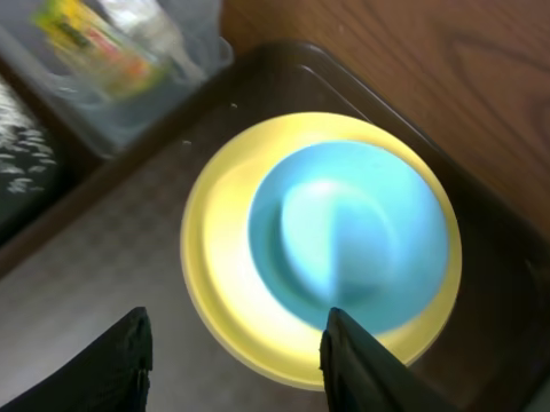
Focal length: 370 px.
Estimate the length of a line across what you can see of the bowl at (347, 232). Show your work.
True span ≈ 11.8 cm
Edge pixels: (249, 225), (448, 246)
Span in the image = √((448 − 249)² + (246 − 225)²) = 200 px
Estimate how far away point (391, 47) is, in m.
0.314
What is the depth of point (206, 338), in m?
0.249
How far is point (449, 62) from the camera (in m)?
0.308
